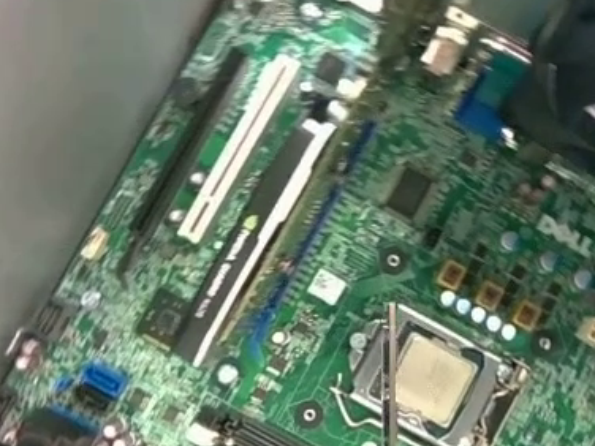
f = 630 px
What is the depth value of the point at <75, 405>? Use inches. No need to be exact. Just the number. 10
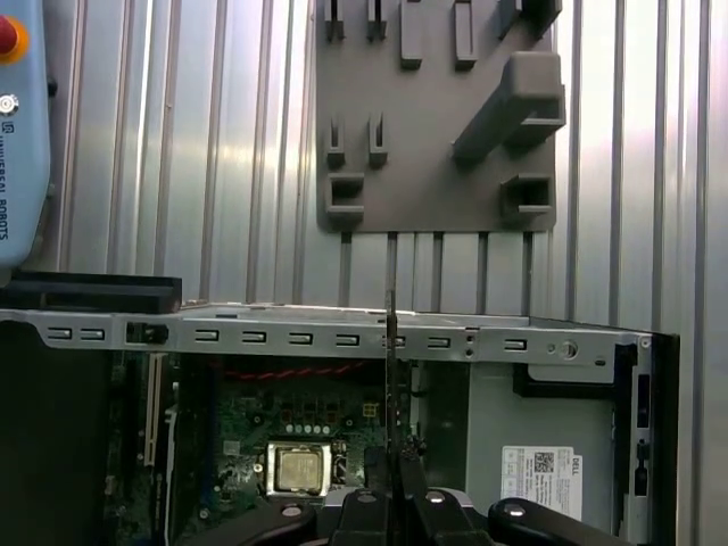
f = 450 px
What is the depth value of the point at <479, 100>? Use inches. No need to be exact. Just the number. 15
